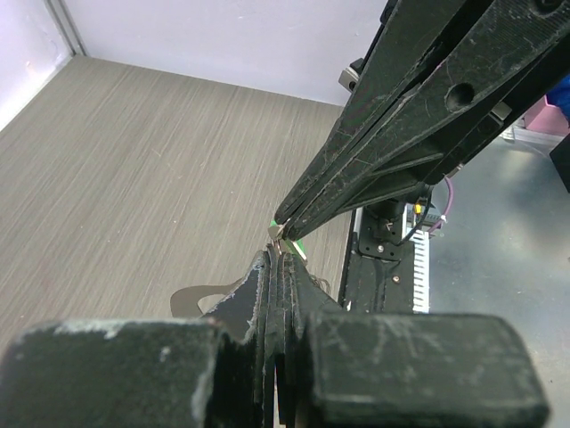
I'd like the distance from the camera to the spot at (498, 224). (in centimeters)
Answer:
About 61 centimeters.
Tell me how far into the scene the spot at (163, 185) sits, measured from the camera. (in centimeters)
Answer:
About 63 centimeters.
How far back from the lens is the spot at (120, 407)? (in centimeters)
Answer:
About 3 centimeters.
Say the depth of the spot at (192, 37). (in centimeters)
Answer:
About 76 centimeters.
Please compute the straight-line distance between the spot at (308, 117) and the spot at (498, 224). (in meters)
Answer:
About 0.42 meters.
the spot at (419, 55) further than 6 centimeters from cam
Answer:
Yep.
